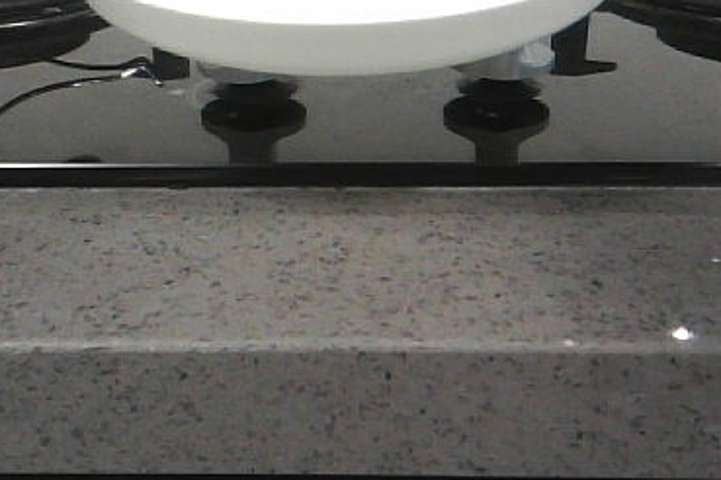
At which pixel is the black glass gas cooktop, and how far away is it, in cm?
(655, 123), 48.6 cm
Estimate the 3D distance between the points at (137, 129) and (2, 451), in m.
0.629
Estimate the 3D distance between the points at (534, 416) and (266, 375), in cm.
6.7
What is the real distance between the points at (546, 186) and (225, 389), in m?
0.127
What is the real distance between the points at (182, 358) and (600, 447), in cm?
10.6
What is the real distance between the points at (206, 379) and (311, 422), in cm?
2.9
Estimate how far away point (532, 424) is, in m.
0.239
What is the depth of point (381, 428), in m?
0.239
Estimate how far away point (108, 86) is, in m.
0.846
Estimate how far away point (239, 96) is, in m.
0.361
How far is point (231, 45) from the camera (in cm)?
23.6
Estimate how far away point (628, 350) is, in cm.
23.0
